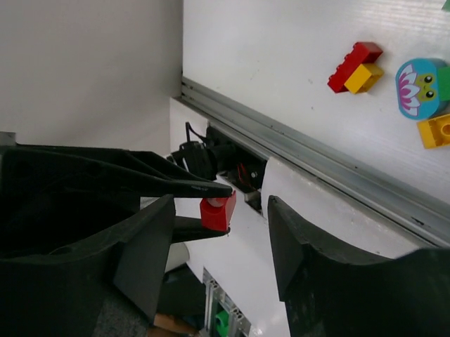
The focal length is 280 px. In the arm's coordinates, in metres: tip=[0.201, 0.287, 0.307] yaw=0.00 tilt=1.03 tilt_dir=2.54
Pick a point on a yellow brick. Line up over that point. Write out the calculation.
Yellow brick: pixel (366, 75)
Going straight down, the gripper lands at: (426, 133)
Gap right in the picture ≈ -0.071 m
Gap up in the picture ≈ 0.057 m
Picture right, in the arm's axes = (cos(yaw), sin(yaw)) = (cos(0.00), sin(0.00)) = (1.000, 0.000)
Picture up, in the arm's axes = (-sin(yaw), cos(yaw)) = (0.000, 1.000)
Move = gap right · picture right + gap up · picture up = -0.071 · (1.000, 0.000) + 0.057 · (0.000, 1.000) = (-0.071, 0.057) m
Goal = tip + move = (0.201, 0.287) + (-0.071, 0.057) = (0.130, 0.344) m
Distance to move = √((-0.071)² + 0.057²) = 0.091 m
Already lined up (within 0.02 m)? 0.091 ≥ 0.02, so no
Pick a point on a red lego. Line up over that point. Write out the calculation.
Red lego: pixel (366, 52)
Going straight down, the gripper lands at: (426, 133)
Gap right in the picture ≈ -0.075 m
Gap up in the picture ≈ 0.082 m
Picture right, in the arm's axes = (cos(yaw), sin(yaw)) = (cos(0.00), sin(0.00)) = (1.000, 0.000)
Picture up, in the arm's axes = (-sin(yaw), cos(yaw)) = (0.000, 1.000)
Move = gap right · picture right + gap up · picture up = -0.075 · (1.000, 0.000) + 0.082 · (0.000, 1.000) = (-0.075, 0.082) m
Goal = tip + move = (0.201, 0.287) + (-0.075, 0.082) = (0.126, 0.369) m
Distance to move = √((-0.075)² + 0.082²) = 0.111 m
Already lined up (within 0.02 m)? 0.111 ≥ 0.02, so no
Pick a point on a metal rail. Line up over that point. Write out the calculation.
Metal rail: pixel (422, 214)
Going straight down, the gripper lands at: (426, 133)
Gap right in the picture ≈ 0.008 m
Gap up in the picture ≈ -0.109 m
Picture right, in the arm's axes = (cos(yaw), sin(yaw)) = (cos(0.00), sin(0.00)) = (1.000, 0.000)
Picture up, in the arm's axes = (-sin(yaw), cos(yaw)) = (0.000, 1.000)
Move = gap right · picture right + gap up · picture up = 0.008 · (1.000, 0.000) + (-0.109) · (0.000, 1.000) = (0.008, -0.109) m
Goal = tip + move = (0.201, 0.287) + (0.008, -0.109) = (0.209, 0.178) m
Distance to move = √(0.008² + (-0.109)²) = 0.109 m
Already lined up (within 0.02 m)? 0.109 ≥ 0.02, so no
